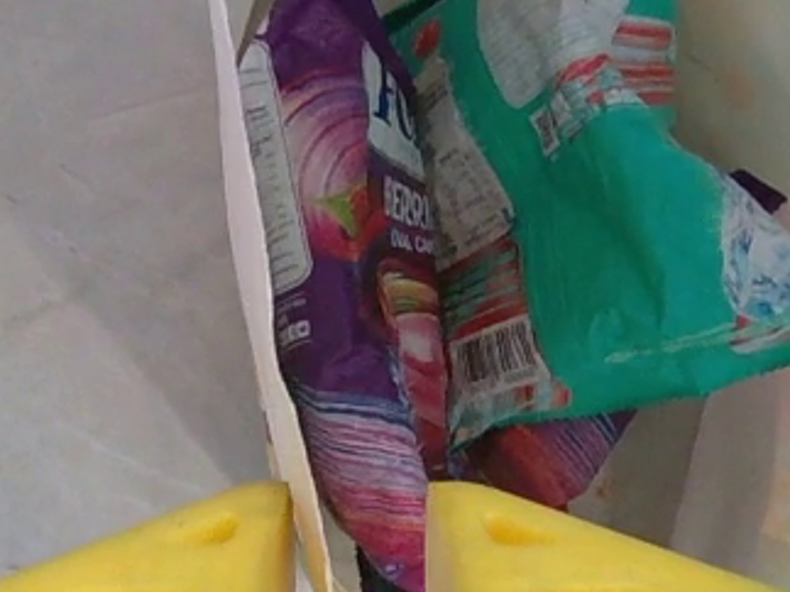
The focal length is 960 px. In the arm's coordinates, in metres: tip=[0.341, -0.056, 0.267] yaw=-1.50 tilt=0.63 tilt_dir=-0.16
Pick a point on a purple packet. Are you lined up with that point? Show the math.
Purple packet: pixel (343, 289)
Spot straight below the gripper: (242, 383)
Gap right in the image: about 0.016 m
Gap up in the image: about 0.028 m
Image right, in the arm's axes = (cos(yaw), sin(yaw)) = (cos(-1.50), sin(-1.50)) = (0.071, -0.997)
Image up, in the arm's axes = (-sin(yaw), cos(yaw)) = (0.997, 0.071)
Move = gap right * image right + gap up * image up = 0.016 * (0.071, -0.997) + 0.028 * (0.997, 0.071) = (0.029, -0.014) m
Goal = tip + move = (0.341, -0.056) + (0.029, -0.014) = (0.370, -0.070) m
Length of the move = sqrt(0.029^2 + (-0.014)^2) = 0.032 m
Lined up (within 0.02 m)? 0.032 >= 0.02, so no
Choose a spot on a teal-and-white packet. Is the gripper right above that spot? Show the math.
Teal-and-white packet: pixel (612, 192)
Spot straight below the gripper: (242, 383)
Gap right in the image: about 0.083 m
Gap up in the image: about 0.051 m
Image right, in the arm's axes = (cos(yaw), sin(yaw)) = (cos(-1.50), sin(-1.50)) = (0.071, -0.997)
Image up, in the arm's axes = (-sin(yaw), cos(yaw)) = (0.997, 0.071)
Move = gap right * image right + gap up * image up = 0.083 * (0.071, -0.997) + 0.051 * (0.997, 0.071) = (0.057, -0.079) m
Goal = tip + move = (0.341, -0.056) + (0.057, -0.079) = (0.398, -0.135) m
Length of the move = sqrt(0.057^2 + (-0.079)^2) = 0.097 m
Lined up (within 0.02 m)? 0.097 >= 0.02, so no
